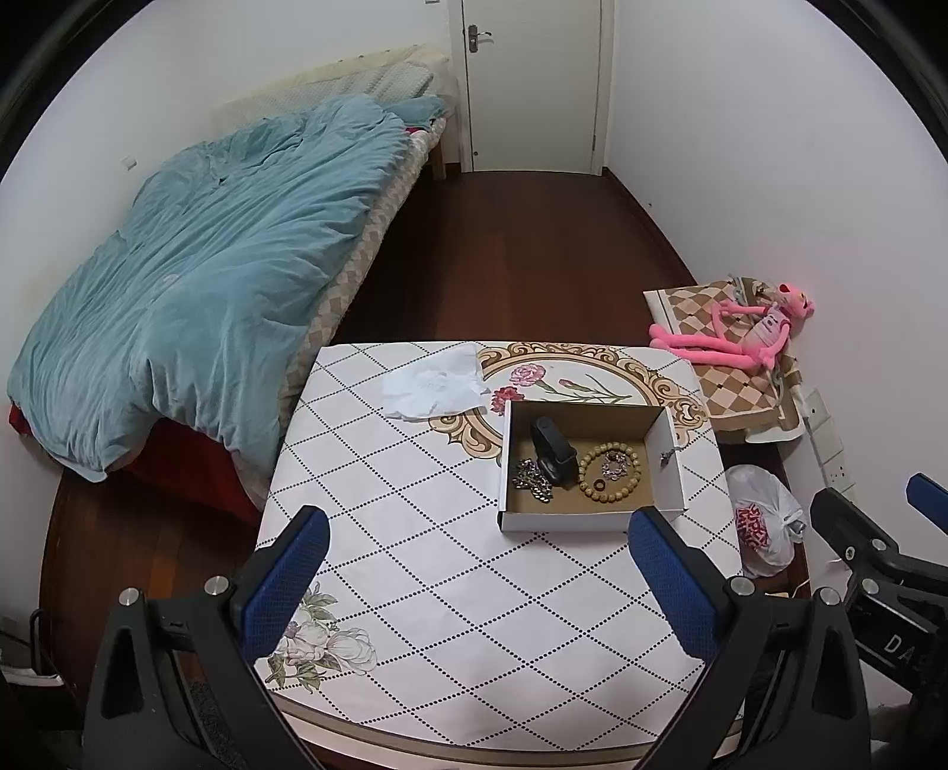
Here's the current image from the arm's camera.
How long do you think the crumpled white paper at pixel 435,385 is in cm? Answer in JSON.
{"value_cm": 13.1}

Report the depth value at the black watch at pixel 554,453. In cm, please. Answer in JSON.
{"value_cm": 35.5}

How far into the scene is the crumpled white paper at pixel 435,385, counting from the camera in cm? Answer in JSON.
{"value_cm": 45.9}

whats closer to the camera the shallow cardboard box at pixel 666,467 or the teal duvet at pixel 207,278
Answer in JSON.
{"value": "shallow cardboard box"}

